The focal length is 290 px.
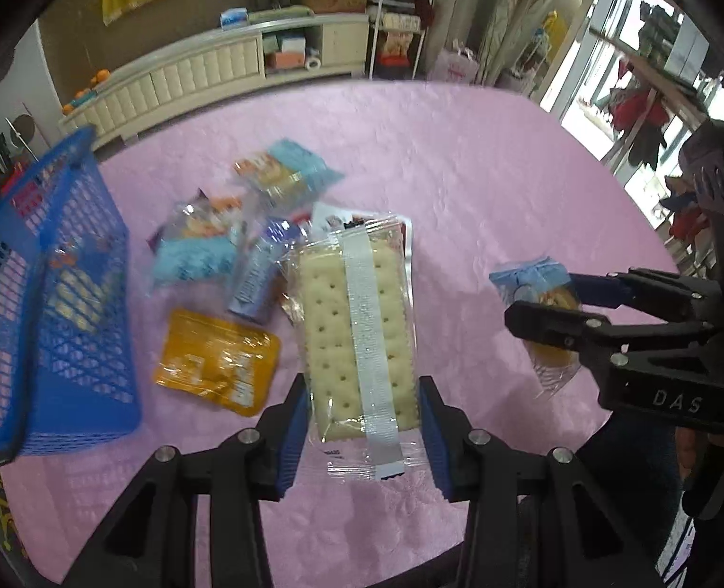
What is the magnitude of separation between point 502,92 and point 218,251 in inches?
25.74

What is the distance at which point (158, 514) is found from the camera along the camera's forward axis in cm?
3.8

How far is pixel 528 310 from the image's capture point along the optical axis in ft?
0.375

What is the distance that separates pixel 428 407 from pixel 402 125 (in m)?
0.348

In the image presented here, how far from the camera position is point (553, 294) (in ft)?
0.389

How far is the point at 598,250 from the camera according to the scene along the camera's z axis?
26.3cm

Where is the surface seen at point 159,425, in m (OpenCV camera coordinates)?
(-0.138, 0.087, 0.147)

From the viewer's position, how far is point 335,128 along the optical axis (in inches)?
12.18

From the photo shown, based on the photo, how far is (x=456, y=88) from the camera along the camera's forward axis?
0.425 metres

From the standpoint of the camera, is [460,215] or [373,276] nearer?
[373,276]

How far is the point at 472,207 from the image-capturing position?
10.34 inches

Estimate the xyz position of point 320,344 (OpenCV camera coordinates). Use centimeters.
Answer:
(-1.5, 1.8, 10.3)

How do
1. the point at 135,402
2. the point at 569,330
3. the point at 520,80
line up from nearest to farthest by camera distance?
the point at 569,330, the point at 135,402, the point at 520,80

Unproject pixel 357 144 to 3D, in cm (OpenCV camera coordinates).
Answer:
(-0.5, -16.8, 29.5)

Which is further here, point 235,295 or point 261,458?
point 235,295

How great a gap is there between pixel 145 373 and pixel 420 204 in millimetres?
269

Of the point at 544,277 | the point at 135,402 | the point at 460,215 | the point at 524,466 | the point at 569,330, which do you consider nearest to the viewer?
the point at 524,466

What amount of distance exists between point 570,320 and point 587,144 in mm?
1902

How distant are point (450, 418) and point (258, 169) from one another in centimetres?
22.9

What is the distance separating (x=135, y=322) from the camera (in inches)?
7.01

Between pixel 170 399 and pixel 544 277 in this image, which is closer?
pixel 544 277

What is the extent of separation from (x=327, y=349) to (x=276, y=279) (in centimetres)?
10.3

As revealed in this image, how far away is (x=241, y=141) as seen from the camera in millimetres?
290
